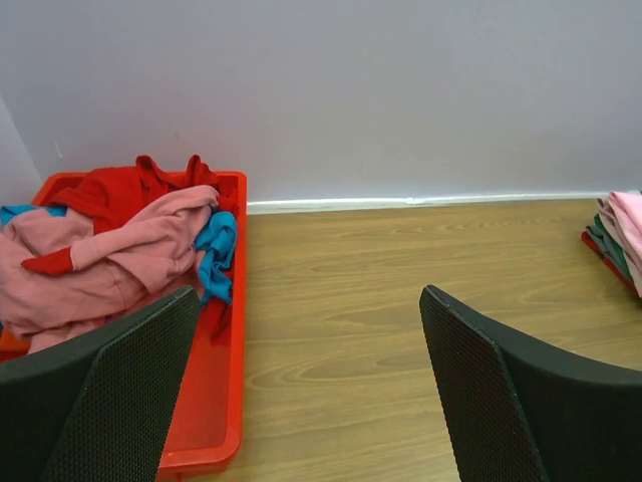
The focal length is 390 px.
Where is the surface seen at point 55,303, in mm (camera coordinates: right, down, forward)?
(-260, 56, 377)

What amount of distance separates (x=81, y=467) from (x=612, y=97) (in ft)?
2.87

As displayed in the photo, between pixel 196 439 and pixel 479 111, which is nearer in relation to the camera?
pixel 196 439

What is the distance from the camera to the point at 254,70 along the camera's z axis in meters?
0.55

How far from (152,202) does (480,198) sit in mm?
596

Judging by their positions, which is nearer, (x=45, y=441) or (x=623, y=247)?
(x=45, y=441)

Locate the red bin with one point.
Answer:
(226, 402)

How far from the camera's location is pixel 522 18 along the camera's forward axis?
565mm

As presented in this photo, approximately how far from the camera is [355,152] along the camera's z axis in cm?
67.0

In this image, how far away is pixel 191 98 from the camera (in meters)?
0.56

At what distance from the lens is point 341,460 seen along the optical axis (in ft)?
1.30

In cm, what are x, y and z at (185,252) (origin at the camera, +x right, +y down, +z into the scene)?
(-16.9, 0.8, 47.9)

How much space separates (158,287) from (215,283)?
69 millimetres

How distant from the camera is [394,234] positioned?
665 mm

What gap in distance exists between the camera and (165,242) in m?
0.45

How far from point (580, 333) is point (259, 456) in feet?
1.49

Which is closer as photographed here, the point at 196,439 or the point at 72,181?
the point at 196,439

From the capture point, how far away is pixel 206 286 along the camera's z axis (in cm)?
47.6
